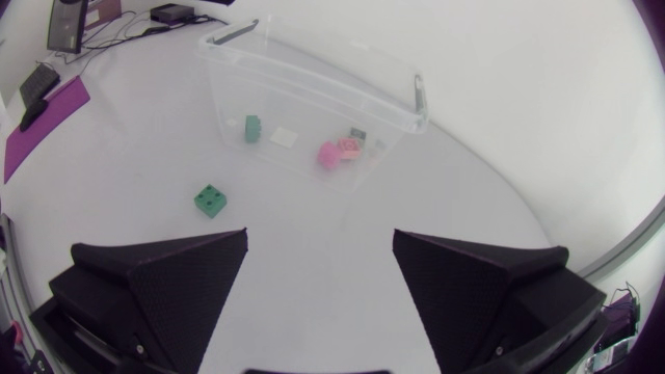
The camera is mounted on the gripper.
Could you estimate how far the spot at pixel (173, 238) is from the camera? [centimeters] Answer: Approx. 24.9 cm
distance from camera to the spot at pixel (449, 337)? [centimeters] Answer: Approx. 5.5 cm
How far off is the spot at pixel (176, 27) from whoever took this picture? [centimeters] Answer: Approx. 62.8 cm
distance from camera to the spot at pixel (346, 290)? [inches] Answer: Approx. 10.6 in
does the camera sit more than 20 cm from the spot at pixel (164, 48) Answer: Yes
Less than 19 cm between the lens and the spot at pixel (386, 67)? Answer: No
